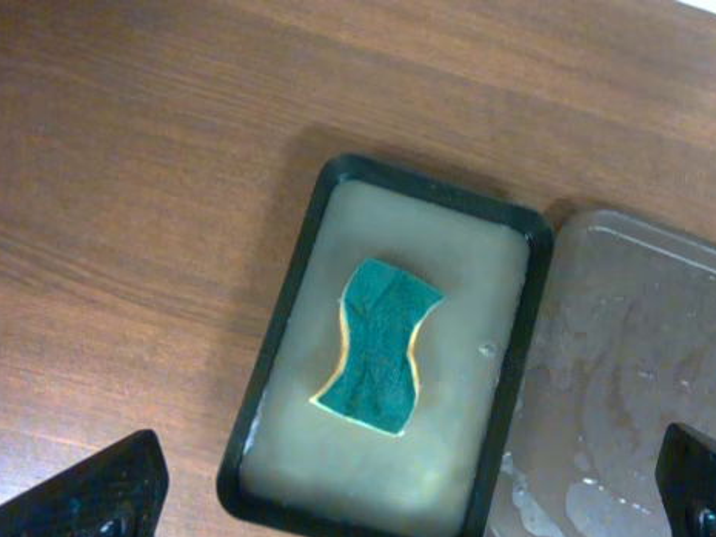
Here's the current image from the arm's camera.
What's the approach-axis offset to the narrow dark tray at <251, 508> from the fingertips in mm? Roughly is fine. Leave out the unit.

173

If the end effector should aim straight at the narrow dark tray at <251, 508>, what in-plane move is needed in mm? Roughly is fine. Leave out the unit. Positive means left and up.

[+116, -229]

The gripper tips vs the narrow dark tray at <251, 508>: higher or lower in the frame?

higher

